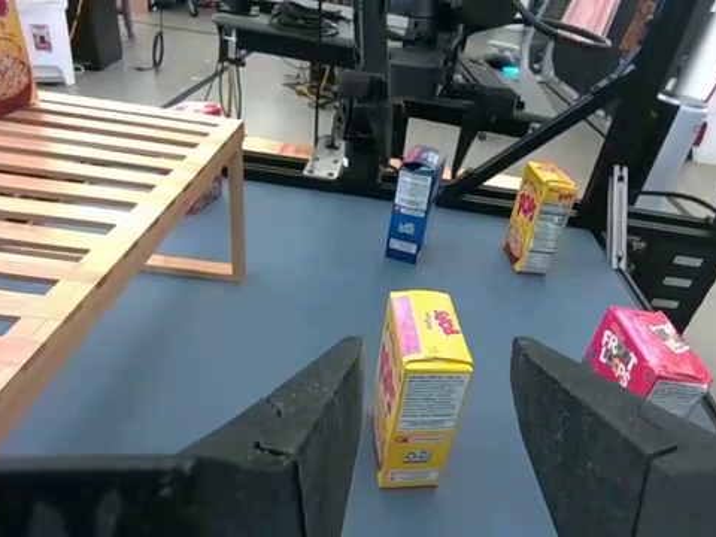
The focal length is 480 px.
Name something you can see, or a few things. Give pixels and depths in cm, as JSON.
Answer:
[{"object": "yellow box", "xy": [421, 384], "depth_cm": 27.7}]

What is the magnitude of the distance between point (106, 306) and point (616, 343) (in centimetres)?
32.0

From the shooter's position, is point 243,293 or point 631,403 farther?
point 243,293

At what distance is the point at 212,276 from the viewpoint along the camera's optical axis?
521 mm

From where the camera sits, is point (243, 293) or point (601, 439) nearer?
point (601, 439)

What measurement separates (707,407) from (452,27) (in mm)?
444

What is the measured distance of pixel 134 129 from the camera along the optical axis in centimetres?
39.3

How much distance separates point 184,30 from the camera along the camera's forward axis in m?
5.089

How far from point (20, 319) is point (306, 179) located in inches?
21.49

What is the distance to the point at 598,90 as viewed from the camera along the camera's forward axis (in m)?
0.621

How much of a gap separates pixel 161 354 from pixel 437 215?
42.7 centimetres

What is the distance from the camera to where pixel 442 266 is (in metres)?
0.590

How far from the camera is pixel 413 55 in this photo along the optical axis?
0.463 metres

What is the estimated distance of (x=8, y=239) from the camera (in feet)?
0.825

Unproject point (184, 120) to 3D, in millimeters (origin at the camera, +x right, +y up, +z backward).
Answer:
(-149, 128, -428)

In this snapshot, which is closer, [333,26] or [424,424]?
[424,424]

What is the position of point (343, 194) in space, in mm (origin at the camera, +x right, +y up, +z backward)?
(-20, 110, -727)

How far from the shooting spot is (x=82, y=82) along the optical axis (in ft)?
11.473
